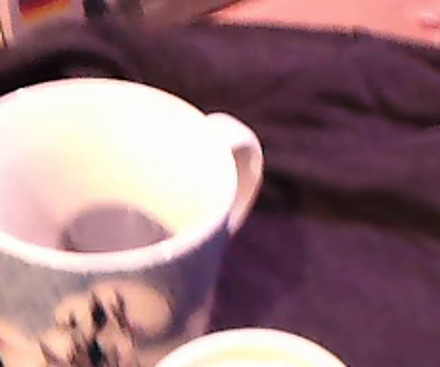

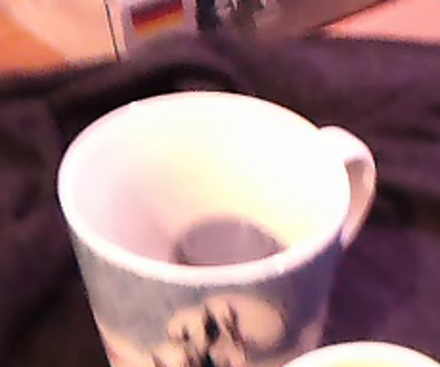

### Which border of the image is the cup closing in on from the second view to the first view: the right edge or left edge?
left edge

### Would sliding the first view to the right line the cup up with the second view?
yes

